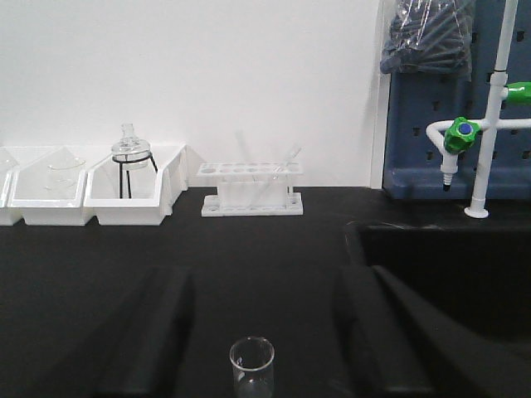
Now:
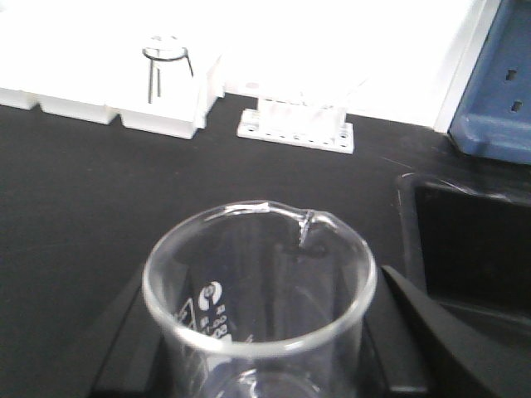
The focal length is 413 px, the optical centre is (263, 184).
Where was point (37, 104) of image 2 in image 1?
[21, 219]
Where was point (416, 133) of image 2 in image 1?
[356, 192]
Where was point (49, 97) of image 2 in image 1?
[31, 208]
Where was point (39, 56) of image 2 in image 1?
[22, 177]
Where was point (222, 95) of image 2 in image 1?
[186, 189]
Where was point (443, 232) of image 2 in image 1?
[396, 269]
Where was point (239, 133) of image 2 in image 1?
[202, 214]
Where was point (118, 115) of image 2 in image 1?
[94, 217]
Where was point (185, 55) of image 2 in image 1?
[149, 156]
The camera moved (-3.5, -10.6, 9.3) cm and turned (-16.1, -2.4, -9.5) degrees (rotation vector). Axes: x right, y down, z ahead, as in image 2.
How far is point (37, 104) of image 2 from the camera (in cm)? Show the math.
In image 1: (21, 219)
Lens distortion: small
With the camera's turn undone = (21, 219) rotated by (16.1, 2.4, 9.5) degrees = (44, 63)
Parallax in y = 63 − 104 = -41 px
Pixels from centre = 63 − 184 = -121 px
Depth = (focal length × move down − pixels from centre × move ahead) ÷ parallax = (413 × (-10.6) − (-121) × 9.3) ÷ (-41) = (-4377.8 − (-1125.3)) ÷ (-41) = -3252.5 ÷ (-41) = 79.3 cm
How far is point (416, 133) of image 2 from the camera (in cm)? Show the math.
In image 1: (356, 192)
Lens distortion: small
With the camera's turn undone = (356, 192) rotated by (16.1, 2.4, 9.5) degrees = (385, 91)
Parallax in y = 91 − 133 = -42 px
Pixels from centre = 91 − 184 = -93 px
Depth = (focal length × move down − pixels from centre × move ahead) ÷ parallax = (413 × (-10.6) − (-93) × 9.3) ÷ (-42) = (-4377.8 − (-864.9)) ÷ (-42) = -3512.9 ÷ (-42) = 83.6 cm
